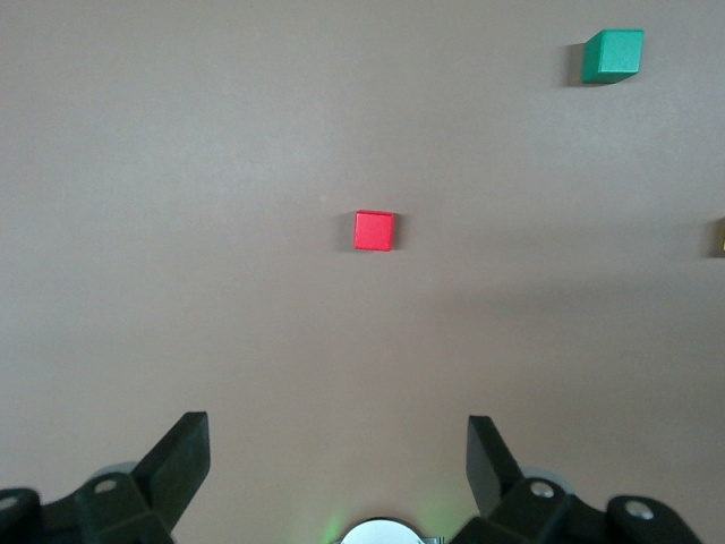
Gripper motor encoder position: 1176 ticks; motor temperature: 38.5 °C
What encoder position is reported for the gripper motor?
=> The gripper motor encoder position is reported as 1176 ticks.
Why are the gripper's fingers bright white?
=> The gripper's fingers are not white; they are black.
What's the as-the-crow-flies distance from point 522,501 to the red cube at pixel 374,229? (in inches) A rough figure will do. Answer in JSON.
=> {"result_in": 20}
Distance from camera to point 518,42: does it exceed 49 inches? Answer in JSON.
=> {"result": false}
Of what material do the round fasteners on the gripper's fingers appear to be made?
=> They appear to be metal.
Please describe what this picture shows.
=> The picture shows a plain greyish surface with a few small coloured objects resting on it, viewed from above with the dark fingers of a gripper visible at the lower edge.
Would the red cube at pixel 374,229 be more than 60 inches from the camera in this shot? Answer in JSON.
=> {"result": false}
